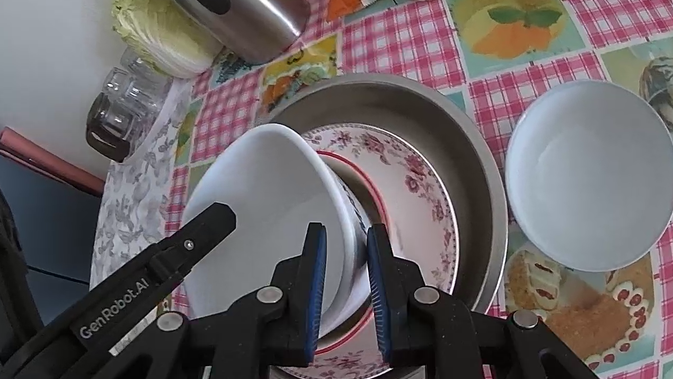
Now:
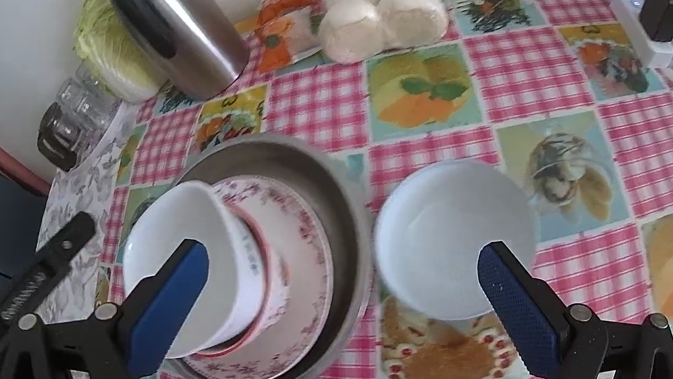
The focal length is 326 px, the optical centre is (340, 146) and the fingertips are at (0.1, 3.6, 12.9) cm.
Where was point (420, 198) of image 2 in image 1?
[547, 127]
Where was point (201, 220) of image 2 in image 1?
[290, 175]
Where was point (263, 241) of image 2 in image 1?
[367, 198]
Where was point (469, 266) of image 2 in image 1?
[606, 205]
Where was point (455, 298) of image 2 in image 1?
[597, 240]
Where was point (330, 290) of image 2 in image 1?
[457, 250]
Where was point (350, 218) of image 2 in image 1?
[475, 157]
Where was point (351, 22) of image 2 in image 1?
out of view
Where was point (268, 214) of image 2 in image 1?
[365, 166]
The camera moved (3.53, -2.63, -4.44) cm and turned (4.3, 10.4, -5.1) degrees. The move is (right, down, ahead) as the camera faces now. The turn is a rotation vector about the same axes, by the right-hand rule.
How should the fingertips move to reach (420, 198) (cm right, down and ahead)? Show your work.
Same point in image 1: (547, 127)
Lens distortion: too large to triangulate
Depth ~ 24.3 cm
Right of the camera ~ 6.2 cm
Down from the camera ~ 4.0 cm
From the fingertips = (right, down, depth) - fingertips = (6.2, 4.0, 24.3) - (0.1, 3.6, 12.9) = (6.1, 0.4, 11.4) cm
Would the fingertips close on that exact spot? no
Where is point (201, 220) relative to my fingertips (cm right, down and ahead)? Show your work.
Same point in image 1: (290, 175)
Lens distortion: too large to triangulate
Depth ~ 19.4 cm
Right of the camera ~ -9.0 cm
Down from the camera ~ 4.8 cm
From the fingertips = (right, down, depth) - fingertips = (-9.0, 4.8, 19.4) - (0.1, 3.6, 12.9) = (-9.1, 1.2, 6.5) cm
Would the fingertips close on that exact spot? no
